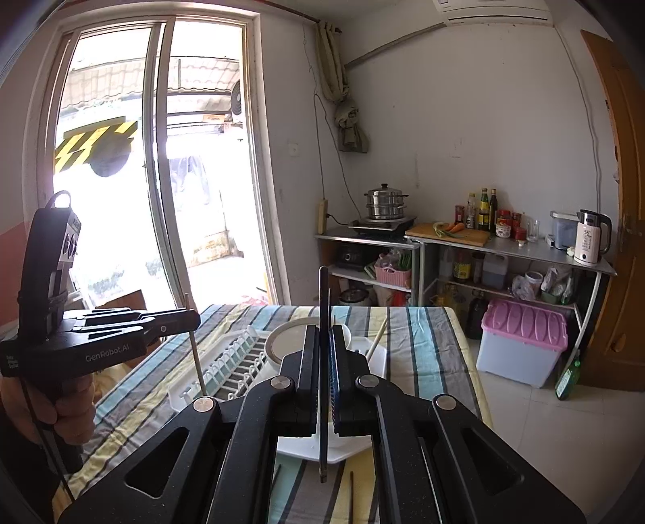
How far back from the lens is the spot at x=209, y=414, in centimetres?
Around 6.1 cm.

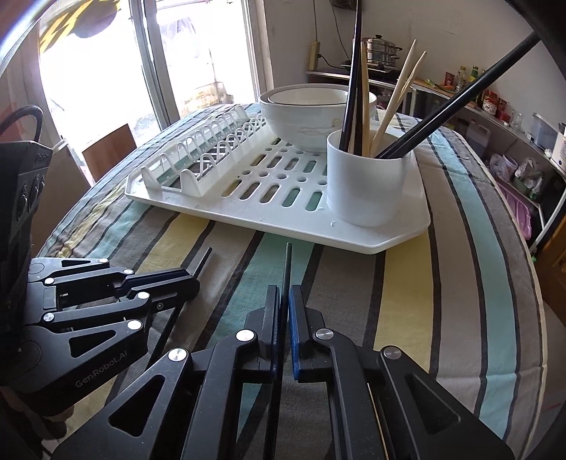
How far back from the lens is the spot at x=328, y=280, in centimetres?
Around 15.4 cm.

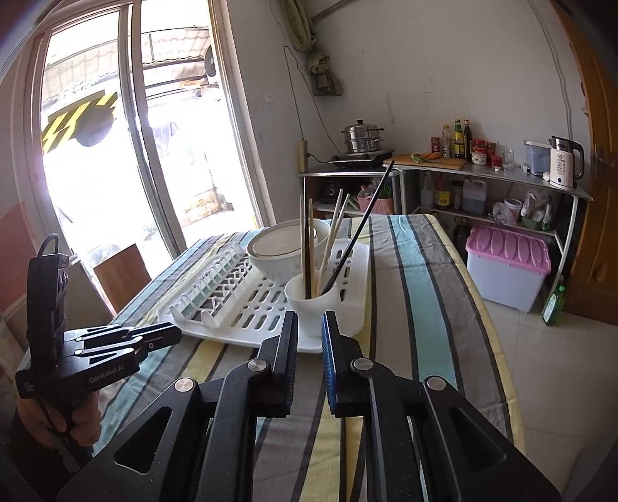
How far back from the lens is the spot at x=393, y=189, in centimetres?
Around 123.0 cm.

